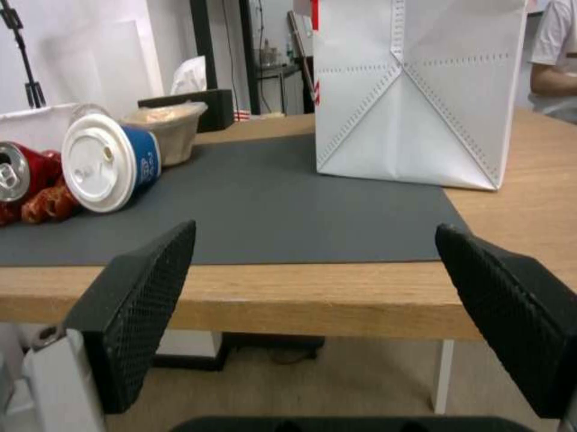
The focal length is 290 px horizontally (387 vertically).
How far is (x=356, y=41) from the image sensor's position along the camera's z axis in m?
0.30

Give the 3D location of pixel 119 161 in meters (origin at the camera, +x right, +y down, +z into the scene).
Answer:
(-0.190, -0.048, 0.325)

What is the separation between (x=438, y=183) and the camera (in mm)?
287

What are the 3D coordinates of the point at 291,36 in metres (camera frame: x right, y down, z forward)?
(0.031, -1.095, 2.317)

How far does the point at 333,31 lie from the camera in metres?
0.31

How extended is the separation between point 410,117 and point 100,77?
88.1cm

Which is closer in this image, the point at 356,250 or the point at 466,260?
the point at 466,260

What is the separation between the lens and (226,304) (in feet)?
0.59

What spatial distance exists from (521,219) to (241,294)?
213 mm

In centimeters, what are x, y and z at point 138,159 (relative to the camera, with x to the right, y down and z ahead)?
(-19.0, -5.7, 36.8)

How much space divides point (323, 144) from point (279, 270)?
0.18m

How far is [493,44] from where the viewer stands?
23.9 cm

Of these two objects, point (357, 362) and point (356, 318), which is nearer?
point (356, 318)

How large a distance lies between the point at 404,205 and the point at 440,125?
0.07 meters

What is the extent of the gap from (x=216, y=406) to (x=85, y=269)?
881mm

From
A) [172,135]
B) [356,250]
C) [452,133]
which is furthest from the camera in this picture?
[172,135]

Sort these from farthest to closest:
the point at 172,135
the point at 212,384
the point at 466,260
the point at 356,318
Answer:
1. the point at 212,384
2. the point at 172,135
3. the point at 356,318
4. the point at 466,260

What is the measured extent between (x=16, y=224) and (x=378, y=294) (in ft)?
1.39

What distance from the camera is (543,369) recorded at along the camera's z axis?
70mm

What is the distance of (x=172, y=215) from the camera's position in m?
0.31

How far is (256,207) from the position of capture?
0.29 m

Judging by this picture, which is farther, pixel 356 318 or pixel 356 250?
pixel 356 250

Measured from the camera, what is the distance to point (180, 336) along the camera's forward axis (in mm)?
1103
